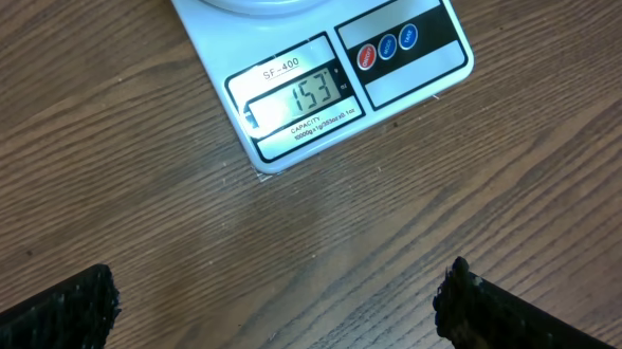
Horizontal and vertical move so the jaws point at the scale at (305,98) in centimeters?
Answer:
1.3 centimetres to the right; 1.7 centimetres up.
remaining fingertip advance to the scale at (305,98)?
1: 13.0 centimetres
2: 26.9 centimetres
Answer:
1
